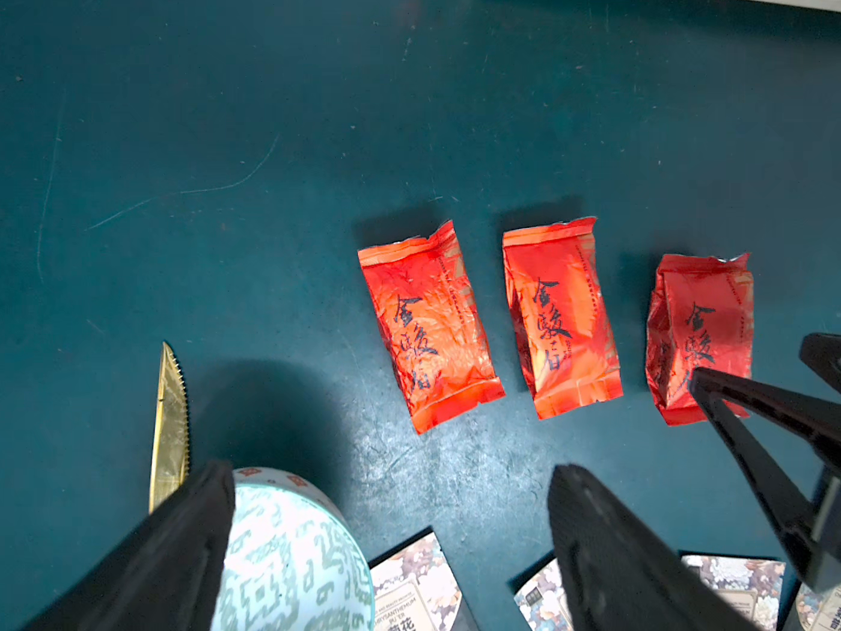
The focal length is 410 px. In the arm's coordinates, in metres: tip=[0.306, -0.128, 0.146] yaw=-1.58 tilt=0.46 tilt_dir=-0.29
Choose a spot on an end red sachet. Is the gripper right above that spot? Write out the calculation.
End red sachet: pixel (569, 360)
Spot straight below the gripper: (360, 346)
Offset right in the image ≈ 0.115 m
Offset up in the image ≈ -0.006 m
Image right, in the arm's axes = (cos(yaw), sin(yaw)) = (cos(-1.58), sin(-1.58)) = (-0.009, -1.000)
Image up, in the arm's axes = (-sin(yaw), cos(yaw)) = (1.000, -0.009)
Move = offset right × image right + offset up × image up = 0.115 × (-0.009, -1.000) + (-0.006) × (1.000, -0.009) = (-0.007, -0.115) m
Target = tip + move = (0.306, -0.128) + (-0.007, -0.115) = (0.299, -0.243) m
Distance to move = √((-0.007)² + (-0.115)²) = 0.115 m
Lined up (within 0.02 m)? 0.115 ≥ 0.02, so no
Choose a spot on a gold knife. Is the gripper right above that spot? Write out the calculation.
Gold knife: pixel (172, 415)
Spot straight below the gripper: (360, 346)
Offset right in the image ≈ -0.102 m
Offset up in the image ≈ -0.032 m
Image right, in the arm's axes = (cos(yaw), sin(yaw)) = (cos(-1.58), sin(-1.58)) = (-0.009, -1.000)
Image up, in the arm's axes = (-sin(yaw), cos(yaw)) = (1.000, -0.009)
Move = offset right × image right + offset up × image up = -0.102 × (-0.009, -1.000) + (-0.032) × (1.000, -0.009) = (-0.031, 0.102) m
Target = tip + move = (0.306, -0.128) + (-0.031, 0.102) = (0.275, -0.026) m
Distance to move = √((-0.031)² + 0.102²) = 0.107 m
Lined up (within 0.02 m)? 0.107 ≥ 0.02, so no
